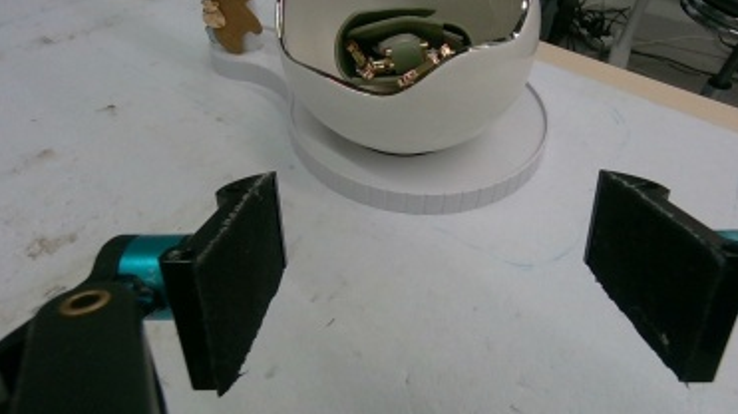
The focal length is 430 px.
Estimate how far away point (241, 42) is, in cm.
30.9
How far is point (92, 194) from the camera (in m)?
0.233
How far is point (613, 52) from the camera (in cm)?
154.5
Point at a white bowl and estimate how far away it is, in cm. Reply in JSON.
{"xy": [428, 118], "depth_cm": 20.0}
